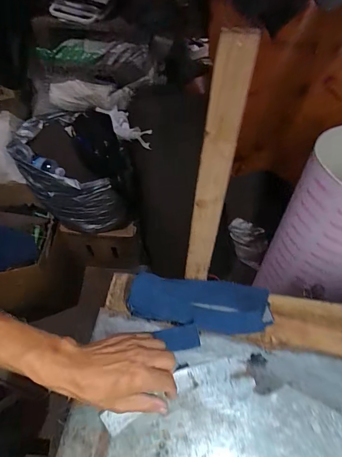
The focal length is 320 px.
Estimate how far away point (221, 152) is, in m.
0.383
